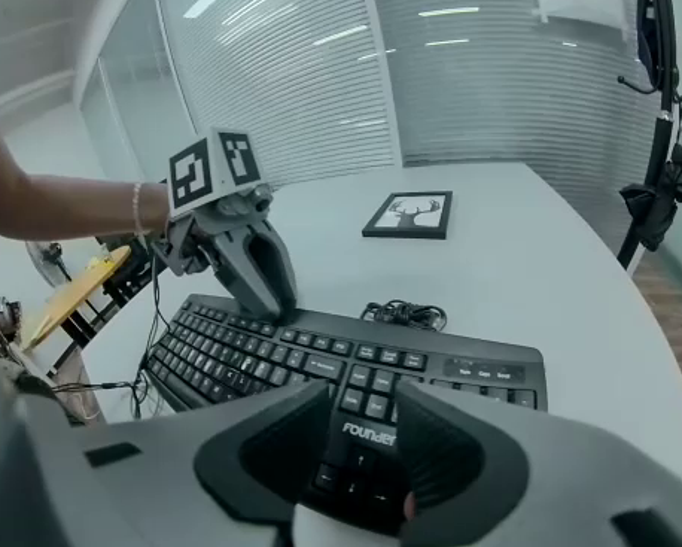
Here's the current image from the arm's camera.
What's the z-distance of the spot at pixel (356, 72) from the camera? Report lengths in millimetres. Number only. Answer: 627
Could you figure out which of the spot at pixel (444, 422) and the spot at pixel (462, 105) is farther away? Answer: spot at pixel (462, 105)
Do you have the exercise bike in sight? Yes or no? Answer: No.
